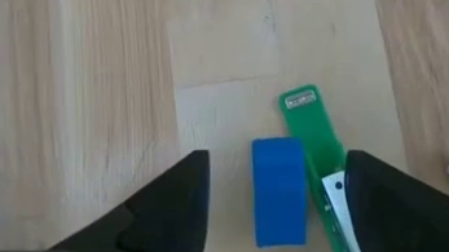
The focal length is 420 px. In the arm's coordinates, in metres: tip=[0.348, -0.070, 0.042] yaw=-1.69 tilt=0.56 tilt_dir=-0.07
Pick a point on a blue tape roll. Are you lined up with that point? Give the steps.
Blue tape roll: at (278, 157)
Going straight down, the gripper lands at: (275, 171)
Error right in the picture ≈ 0.001 m
Error up in the picture ≈ 0.005 m
Picture right, in the arm's axes = (cos(yaw), sin(yaw)) = (cos(-1.69), sin(-1.69)) = (-0.119, -0.993)
Picture up, in the arm's axes = (-sin(yaw), cos(yaw)) = (0.993, -0.119)
Move = error right × picture right + error up × picture up = 0.001 × (-0.119, -0.993) + 0.005 × (0.993, -0.119) = (0.005, -0.002) m
Target = tip + move = (0.348, -0.070) + (0.005, -0.002) = (0.353, -0.072) m
Length of the move = √(0.005² + (-0.002)²) = 0.005 m
Lined up (within 0.02 m)? 0.005 < 0.02, so yes
